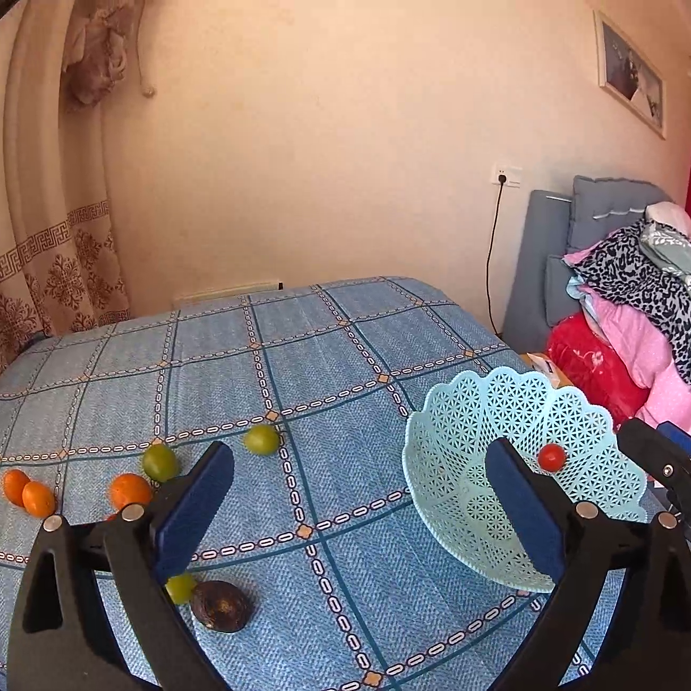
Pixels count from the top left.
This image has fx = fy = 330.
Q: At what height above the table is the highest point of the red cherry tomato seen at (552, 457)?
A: Around 2.8 cm.
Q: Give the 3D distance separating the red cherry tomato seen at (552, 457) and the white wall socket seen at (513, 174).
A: Around 139.7 cm.
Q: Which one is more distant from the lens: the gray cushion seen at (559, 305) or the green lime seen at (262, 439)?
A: The gray cushion.
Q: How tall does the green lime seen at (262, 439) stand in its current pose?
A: Around 2.2 cm.
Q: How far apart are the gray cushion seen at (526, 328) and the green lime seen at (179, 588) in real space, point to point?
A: Around 168.6 cm.
